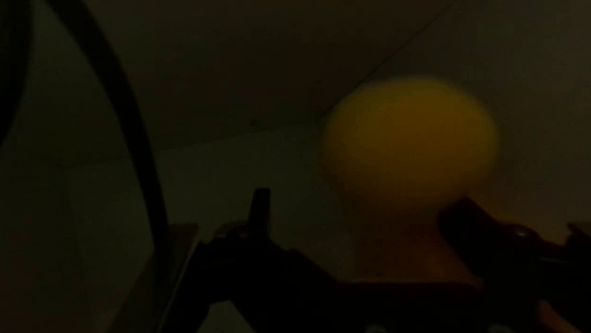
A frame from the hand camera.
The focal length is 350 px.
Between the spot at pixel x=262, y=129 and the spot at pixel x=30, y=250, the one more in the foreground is the spot at pixel x=30, y=250.
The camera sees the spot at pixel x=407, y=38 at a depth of 207 mm.
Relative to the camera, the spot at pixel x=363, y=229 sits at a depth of 298 mm.
